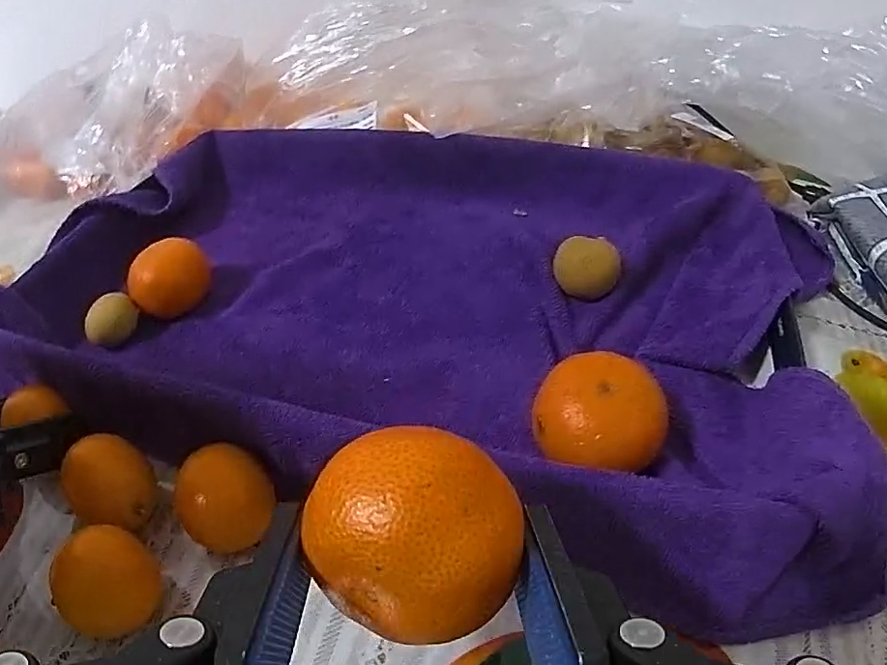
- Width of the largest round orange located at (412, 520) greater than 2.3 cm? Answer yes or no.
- Yes.
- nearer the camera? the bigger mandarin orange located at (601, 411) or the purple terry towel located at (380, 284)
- The bigger mandarin orange.
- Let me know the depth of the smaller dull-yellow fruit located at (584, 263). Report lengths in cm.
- 23.0 cm.
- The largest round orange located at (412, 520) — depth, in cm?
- 9.5 cm.
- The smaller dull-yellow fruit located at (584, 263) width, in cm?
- 2.8 cm.
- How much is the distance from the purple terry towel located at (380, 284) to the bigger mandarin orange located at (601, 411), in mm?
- 130 mm.
